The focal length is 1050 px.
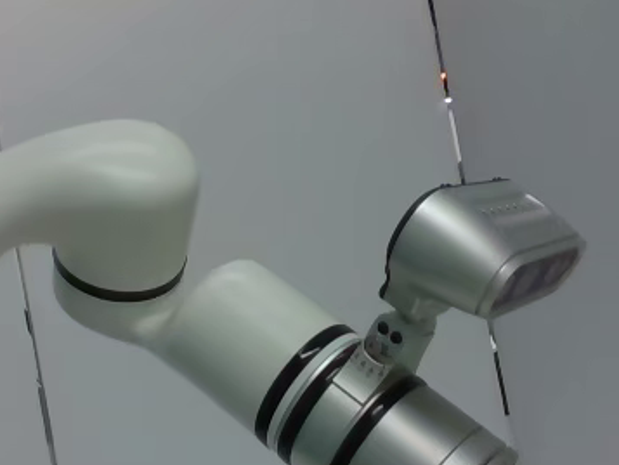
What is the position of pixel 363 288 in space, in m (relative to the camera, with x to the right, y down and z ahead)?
(0.047, 0.049, 0.920)

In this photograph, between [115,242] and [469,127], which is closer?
[115,242]

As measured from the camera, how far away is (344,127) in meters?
0.935

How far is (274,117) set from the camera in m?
0.912

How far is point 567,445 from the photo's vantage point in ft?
2.877

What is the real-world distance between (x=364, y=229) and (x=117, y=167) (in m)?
0.528

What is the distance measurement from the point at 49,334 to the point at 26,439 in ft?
0.274

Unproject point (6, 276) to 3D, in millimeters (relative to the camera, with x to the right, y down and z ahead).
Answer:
(-235, 34, 809)

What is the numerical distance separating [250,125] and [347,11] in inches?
5.68

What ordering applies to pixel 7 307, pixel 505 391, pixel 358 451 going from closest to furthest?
pixel 358 451
pixel 7 307
pixel 505 391

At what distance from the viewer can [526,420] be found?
3.039ft

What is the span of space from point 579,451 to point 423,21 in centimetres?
40.8

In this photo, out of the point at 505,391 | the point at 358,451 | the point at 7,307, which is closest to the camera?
the point at 358,451

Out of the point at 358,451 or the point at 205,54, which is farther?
the point at 205,54

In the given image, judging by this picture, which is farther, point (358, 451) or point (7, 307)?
point (7, 307)

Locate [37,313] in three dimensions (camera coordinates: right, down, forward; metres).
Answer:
(-0.213, 0.063, 0.814)

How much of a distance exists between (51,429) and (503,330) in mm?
404

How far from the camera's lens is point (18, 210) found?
41.4cm

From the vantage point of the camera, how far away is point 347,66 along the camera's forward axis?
94.5 cm

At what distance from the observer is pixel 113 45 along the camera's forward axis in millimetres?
868

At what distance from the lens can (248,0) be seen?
0.918 metres

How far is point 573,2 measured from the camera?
2.664ft

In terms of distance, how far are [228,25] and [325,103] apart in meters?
0.107
